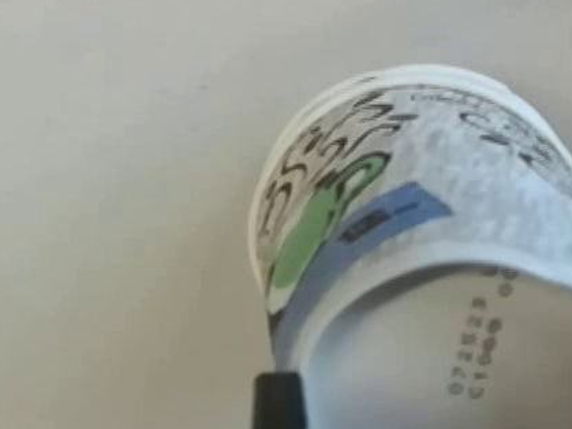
estimated depth of the top cup @ <467, 390>: 16cm
the spot at pixel <215, 209> observed depth: 30cm
depth at the spot at pixel <459, 145>: 20cm
the spot at pixel <392, 369> distance from viewpoint: 16cm
the spot at pixel <404, 196> z-depth: 18cm
